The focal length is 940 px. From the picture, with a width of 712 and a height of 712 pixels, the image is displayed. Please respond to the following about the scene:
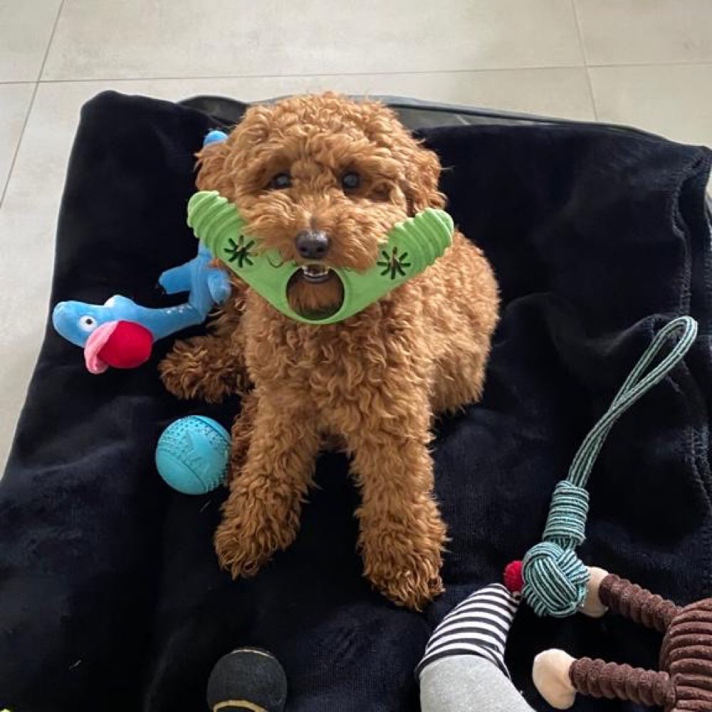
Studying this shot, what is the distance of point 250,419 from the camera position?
4.28 feet

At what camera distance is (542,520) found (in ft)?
4.17

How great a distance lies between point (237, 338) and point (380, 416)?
39cm

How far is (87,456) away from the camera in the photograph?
130 centimetres

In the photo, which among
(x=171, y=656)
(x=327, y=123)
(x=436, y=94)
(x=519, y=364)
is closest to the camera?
(x=327, y=123)

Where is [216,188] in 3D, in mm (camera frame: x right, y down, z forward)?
(-157, -189, 1061)

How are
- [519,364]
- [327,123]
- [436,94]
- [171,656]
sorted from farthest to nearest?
1. [436,94]
2. [519,364]
3. [171,656]
4. [327,123]

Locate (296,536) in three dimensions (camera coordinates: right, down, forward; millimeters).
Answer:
(-78, 236, 1234)

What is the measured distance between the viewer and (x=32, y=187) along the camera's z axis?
189 cm

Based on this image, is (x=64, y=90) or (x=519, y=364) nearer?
(x=519, y=364)

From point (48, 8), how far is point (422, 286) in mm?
1557

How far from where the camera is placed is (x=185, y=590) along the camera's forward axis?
1.22 m

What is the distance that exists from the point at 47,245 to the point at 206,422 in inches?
28.2

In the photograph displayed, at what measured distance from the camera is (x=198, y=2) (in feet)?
7.36

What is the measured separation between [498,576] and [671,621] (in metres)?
0.25

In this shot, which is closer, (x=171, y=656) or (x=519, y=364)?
(x=171, y=656)

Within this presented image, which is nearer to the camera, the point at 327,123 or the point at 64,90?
the point at 327,123

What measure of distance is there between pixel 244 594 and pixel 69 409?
15.5 inches

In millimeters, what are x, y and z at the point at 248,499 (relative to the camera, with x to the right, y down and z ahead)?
(-134, 180, 1182)

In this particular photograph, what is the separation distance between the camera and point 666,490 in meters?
1.23

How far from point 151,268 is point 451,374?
0.54m

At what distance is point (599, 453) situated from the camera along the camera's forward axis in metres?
1.31

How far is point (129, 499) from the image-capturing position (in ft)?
4.18
